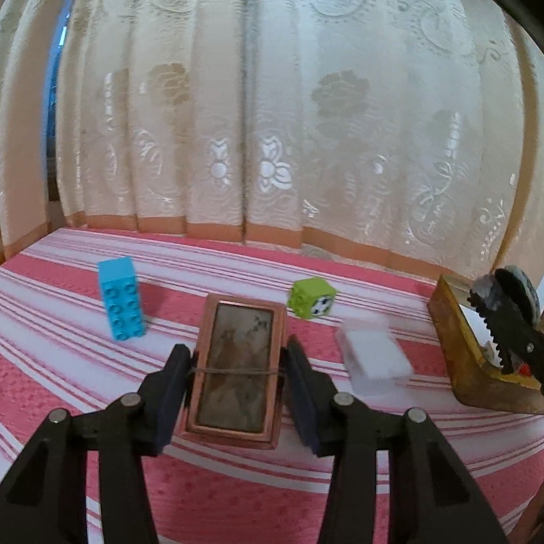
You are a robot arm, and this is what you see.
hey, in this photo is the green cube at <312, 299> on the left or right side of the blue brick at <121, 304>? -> right
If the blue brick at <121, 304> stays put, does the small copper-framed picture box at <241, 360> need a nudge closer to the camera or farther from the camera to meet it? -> farther
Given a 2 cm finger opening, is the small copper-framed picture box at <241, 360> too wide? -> yep
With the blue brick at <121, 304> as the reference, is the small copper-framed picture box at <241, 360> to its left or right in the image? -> right
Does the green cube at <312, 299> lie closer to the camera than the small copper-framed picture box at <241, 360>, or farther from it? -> farther
